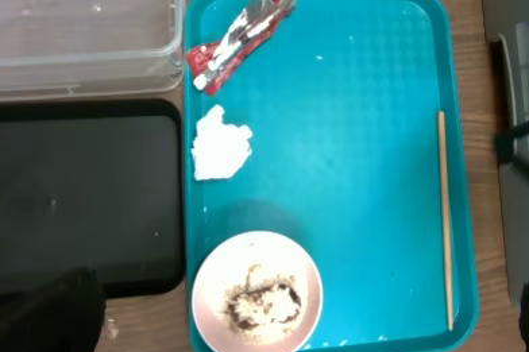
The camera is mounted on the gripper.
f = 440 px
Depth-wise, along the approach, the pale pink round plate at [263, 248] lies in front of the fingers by 27 cm.
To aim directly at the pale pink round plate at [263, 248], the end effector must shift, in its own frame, down.
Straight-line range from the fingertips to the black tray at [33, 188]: 44 cm.
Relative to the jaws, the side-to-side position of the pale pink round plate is 5 cm to the left.
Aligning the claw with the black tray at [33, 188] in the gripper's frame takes 28 cm to the left and 16 cm down.
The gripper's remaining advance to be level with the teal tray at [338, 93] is 40 cm.
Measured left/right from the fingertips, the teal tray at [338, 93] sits 3 cm to the right.
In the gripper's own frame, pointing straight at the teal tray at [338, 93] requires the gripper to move down.
